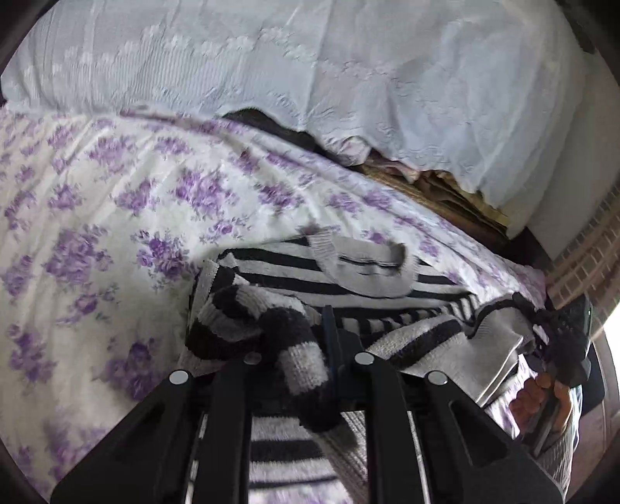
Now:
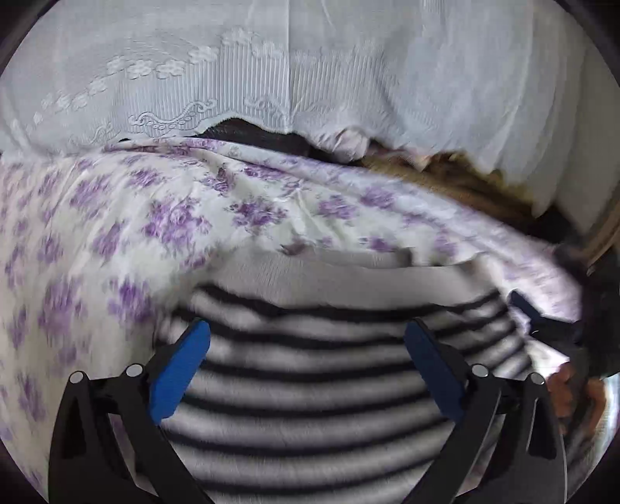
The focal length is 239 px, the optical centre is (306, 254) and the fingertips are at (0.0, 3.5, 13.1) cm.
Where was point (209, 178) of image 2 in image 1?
[233, 157]
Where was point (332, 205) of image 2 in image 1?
[341, 199]
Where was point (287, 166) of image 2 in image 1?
[304, 160]
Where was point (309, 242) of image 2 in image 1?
[322, 227]
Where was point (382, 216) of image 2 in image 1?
[380, 215]
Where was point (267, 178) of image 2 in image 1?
[286, 167]
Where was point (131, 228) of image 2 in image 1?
[161, 188]
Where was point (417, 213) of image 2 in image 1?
[409, 217]
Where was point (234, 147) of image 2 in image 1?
[258, 134]
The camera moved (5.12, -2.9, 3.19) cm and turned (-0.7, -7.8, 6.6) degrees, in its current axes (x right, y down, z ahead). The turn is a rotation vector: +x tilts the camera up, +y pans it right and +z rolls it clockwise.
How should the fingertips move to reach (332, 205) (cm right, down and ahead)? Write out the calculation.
Same point in image 1: (341, 199)
Lens distortion: small
Corrected for the turn = (341, 199) rotated by (0.7, 7.8, -6.6) degrees = (368, 189)
Shift in x = 368 - 332 = 36 px
Pixels from centre = 368 - 306 = 62 px
Depth = (focal length * move right - pixels from centre * move ahead) / shift = (239 * 5.12 - 62 * 3.19) / 36 = (1223.68 - 197.78) / 36 = 1025.9 / 36 = 28.5 cm
Right of the camera: about 3.1 cm
Down from the camera: about -6.0 cm
From the fingertips = (right, down, depth) - fingertips = (3.1, -6.0, 28.5) - (0.0, 3.5, 13.1) = (3.1, -9.5, 15.4) cm
Would the fingertips close on that exact spot? no
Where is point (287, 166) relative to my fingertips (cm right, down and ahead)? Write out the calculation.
Same point in image 1: (304, 160)
Lens distortion: small
Corrected for the turn = (304, 160) rotated by (0.7, 7.8, -6.6) degrees = (326, 155)
Shift in x = 326 - 287 = 39 px
Pixels from centre = 326 - 306 = 20 px
Depth = (focal length * move right - pixels from centre * move ahead) / shift = (239 * 5.12 - 20 * 3.19) / 39 = (1223.68 - 63.8) / 39 = 1159.88 / 39 = 29.7 cm
Right of the camera: about -2.5 cm
Down from the camera: about -11.5 cm
From the fingertips = (right, down, depth) - fingertips = (-2.5, -11.5, 29.7) - (0.0, 3.5, 13.1) = (-2.5, -15.0, 16.6) cm
Would the fingertips close on that exact spot? no
